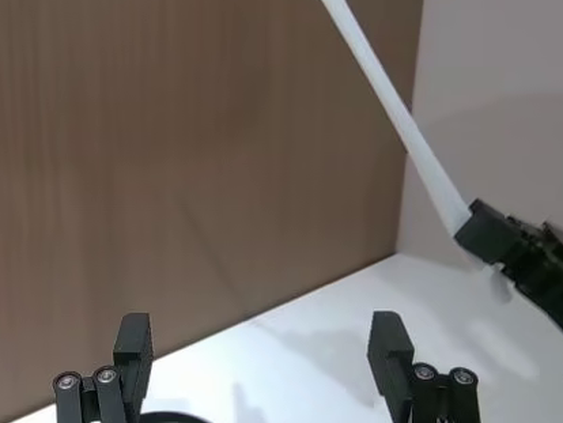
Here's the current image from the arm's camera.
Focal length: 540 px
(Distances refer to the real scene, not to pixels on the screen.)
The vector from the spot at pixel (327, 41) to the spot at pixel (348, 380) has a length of 36.0 cm.
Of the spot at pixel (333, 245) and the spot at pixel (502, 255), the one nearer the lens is the spot at pixel (502, 255).
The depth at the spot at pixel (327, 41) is 60.0 cm.
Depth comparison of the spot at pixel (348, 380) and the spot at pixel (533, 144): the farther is the spot at pixel (533, 144).
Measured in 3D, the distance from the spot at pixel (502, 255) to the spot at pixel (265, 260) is 41.2 cm.
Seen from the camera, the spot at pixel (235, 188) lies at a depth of 54.7 cm.
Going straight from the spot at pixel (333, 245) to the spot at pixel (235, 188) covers 21.7 cm.
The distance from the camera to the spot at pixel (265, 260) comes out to 61.6 cm.
